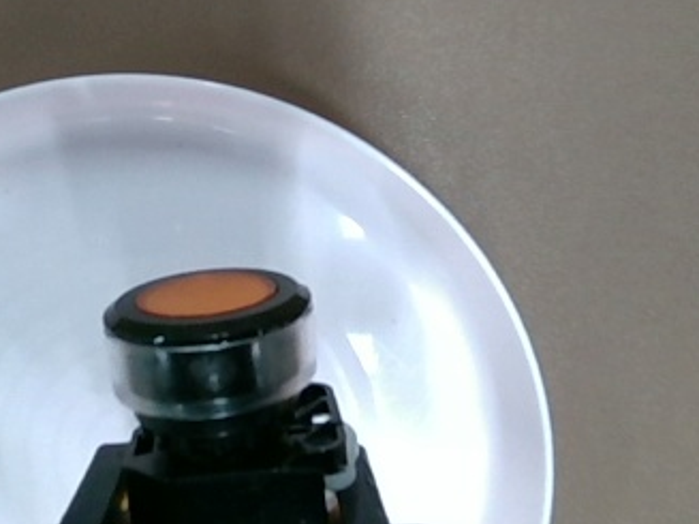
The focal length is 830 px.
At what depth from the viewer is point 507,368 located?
195 millimetres

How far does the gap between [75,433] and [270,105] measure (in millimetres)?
91

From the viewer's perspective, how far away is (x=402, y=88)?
0.620 feet

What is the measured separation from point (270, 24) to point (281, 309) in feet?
0.25

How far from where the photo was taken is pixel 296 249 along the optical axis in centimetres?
18.9

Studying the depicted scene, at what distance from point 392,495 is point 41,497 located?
0.276 feet

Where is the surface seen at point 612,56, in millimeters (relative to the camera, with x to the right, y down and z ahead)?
(61, -48, 192)

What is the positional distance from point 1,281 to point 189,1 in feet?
0.25

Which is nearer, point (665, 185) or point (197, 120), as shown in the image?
point (197, 120)

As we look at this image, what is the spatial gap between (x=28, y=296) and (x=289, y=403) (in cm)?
7.9

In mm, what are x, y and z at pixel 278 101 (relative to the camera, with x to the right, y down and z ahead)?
(-15, -33, 170)

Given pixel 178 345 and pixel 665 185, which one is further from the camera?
pixel 665 185

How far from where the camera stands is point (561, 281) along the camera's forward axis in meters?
0.20

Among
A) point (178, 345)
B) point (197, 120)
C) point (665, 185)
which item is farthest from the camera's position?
point (665, 185)

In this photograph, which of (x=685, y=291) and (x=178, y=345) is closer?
(x=178, y=345)

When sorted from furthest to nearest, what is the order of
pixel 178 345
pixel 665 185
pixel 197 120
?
pixel 665 185
pixel 197 120
pixel 178 345

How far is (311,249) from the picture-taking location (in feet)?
0.62

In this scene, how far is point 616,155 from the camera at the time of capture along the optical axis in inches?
7.80

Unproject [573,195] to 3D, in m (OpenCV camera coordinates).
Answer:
(0.053, -0.016, 0.199)

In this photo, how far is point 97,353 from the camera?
0.19m

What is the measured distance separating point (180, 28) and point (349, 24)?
38 mm

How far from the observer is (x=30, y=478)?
0.20m

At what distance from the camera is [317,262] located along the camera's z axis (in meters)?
0.19
